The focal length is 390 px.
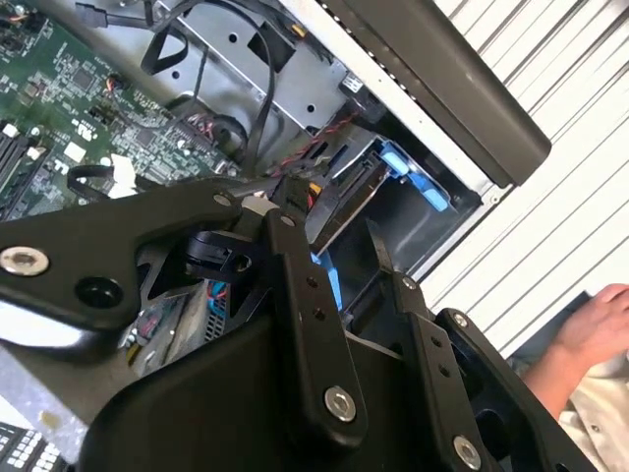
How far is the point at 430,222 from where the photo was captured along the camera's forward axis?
24.7 centimetres

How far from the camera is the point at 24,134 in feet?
0.975

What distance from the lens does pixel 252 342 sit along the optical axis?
7.7cm

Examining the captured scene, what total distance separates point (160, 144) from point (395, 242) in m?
0.205

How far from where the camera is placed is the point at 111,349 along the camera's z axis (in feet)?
0.213

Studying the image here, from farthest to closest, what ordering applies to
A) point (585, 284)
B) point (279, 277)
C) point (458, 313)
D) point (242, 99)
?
point (585, 284), point (242, 99), point (458, 313), point (279, 277)

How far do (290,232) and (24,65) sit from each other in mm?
303

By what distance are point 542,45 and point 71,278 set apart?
1.344 feet

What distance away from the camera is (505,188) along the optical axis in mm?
206

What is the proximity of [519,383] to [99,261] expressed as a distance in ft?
0.336

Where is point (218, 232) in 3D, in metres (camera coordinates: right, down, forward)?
(-0.024, -0.001, 0.100)

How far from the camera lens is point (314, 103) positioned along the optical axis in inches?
9.67

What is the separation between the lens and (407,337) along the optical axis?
94 millimetres

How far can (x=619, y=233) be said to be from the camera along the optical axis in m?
0.429

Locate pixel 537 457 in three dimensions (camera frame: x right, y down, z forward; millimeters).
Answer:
(46, 46, 80)

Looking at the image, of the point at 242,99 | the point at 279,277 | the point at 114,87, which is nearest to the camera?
the point at 279,277

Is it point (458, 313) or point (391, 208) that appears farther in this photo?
point (391, 208)

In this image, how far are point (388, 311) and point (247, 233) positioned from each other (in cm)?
4.6

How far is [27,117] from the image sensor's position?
29.8cm

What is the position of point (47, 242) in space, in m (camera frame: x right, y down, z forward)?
(-0.047, 0.001, 0.067)

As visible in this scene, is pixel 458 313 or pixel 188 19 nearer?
pixel 458 313

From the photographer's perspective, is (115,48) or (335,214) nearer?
(335,214)

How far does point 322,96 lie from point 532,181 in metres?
0.264
